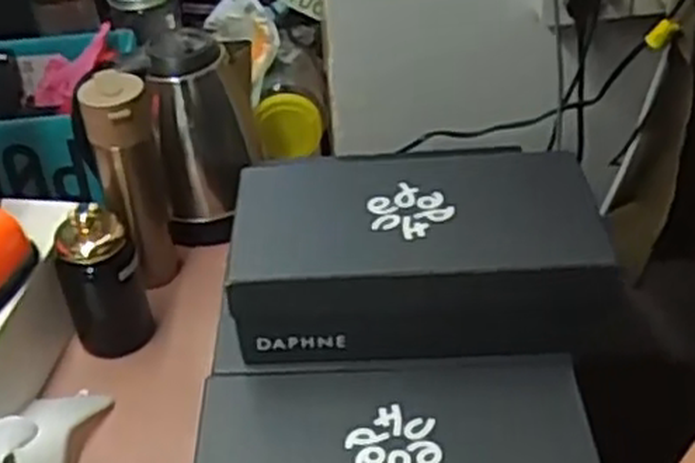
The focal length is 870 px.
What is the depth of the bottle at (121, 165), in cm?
90.4
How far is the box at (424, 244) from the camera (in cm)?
74.5
